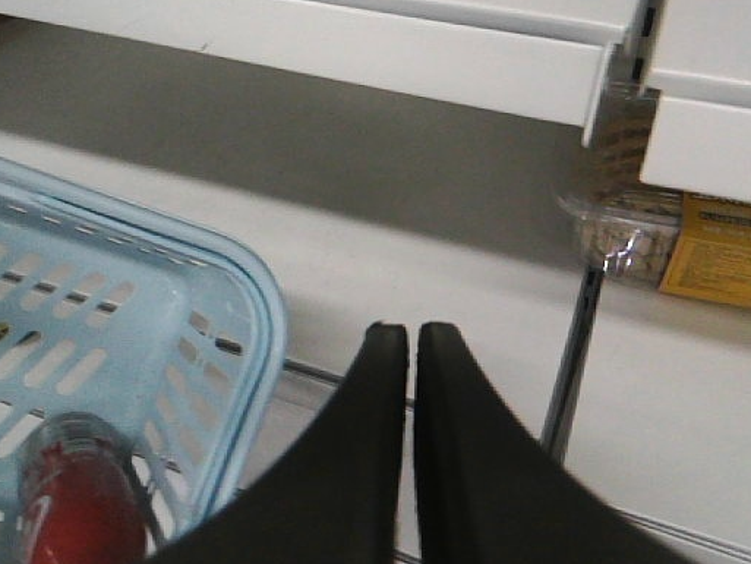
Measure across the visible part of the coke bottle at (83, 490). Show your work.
True size: about 6.1 cm
Opposite edges: (18, 490), (144, 490)
Size in pixels = 144 - 18 = 126 px
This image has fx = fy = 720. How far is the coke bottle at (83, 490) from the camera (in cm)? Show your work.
Distance from the camera = focal length * true size / size in pixels = 720 * 6.1 / 126 = 34.9 cm
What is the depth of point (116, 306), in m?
0.41
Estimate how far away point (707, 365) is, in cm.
48.6
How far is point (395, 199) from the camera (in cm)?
61.7
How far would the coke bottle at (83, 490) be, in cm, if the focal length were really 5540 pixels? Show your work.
Distance from the camera = focal length * true size / size in pixels = 5540 * 6.1 / 126 = 268.2 cm
